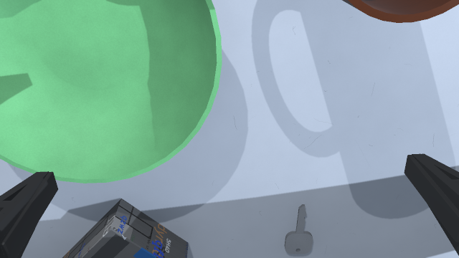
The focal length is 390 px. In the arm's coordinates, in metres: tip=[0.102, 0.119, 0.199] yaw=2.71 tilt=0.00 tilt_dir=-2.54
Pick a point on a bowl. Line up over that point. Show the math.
Bowl: pixel (104, 84)
Where the gripper would land: (224, 41)
Offset right in the picture ~ -0.083 m
Offset up in the picture ~ -0.025 m
Picture right, in the arm's axes = (cos(yaw), sin(yaw)) = (cos(2.71), sin(2.71)) = (-0.908, 0.418)
Picture up, in the arm's axes = (-sin(yaw), cos(yaw)) = (-0.418, -0.908)
Move = offset right * picture right + offset up * picture up = -0.083 * (-0.908, 0.418) + (-0.025) * (-0.418, -0.908) = (0.086, -0.012) m
Target = tip + move = (0.102, 0.119) + (0.086, -0.012) = (0.188, 0.107) m
Distance to move = sqrt(0.086**2 + (-0.012)**2) = 0.087 m
Lined up to begin with (within 0.02 m)? 0.087 >= 0.02, so no
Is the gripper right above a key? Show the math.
Key: pixel (299, 236)
Where the gripper would land: (224, 41)
Offset right in the picture ~ 0.056 m
Offset up in the picture ~ -0.170 m
Picture right, in the arm's axes = (cos(yaw), sin(yaw)) = (cos(2.71), sin(2.71)) = (-0.908, 0.418)
Picture up, in the arm's axes = (-sin(yaw), cos(yaw)) = (-0.418, -0.908)
Move = offset right * picture right + offset up * picture up = 0.056 * (-0.908, 0.418) + (-0.170) * (-0.418, -0.908) = (0.020, 0.178) m
Target = tip + move = (0.102, 0.119) + (0.020, 0.178) = (0.122, 0.297) m
Distance to move = sqrt(0.020**2 + 0.178**2) = 0.179 m
Lined up (within 0.02 m)? 0.179 >= 0.02, so no
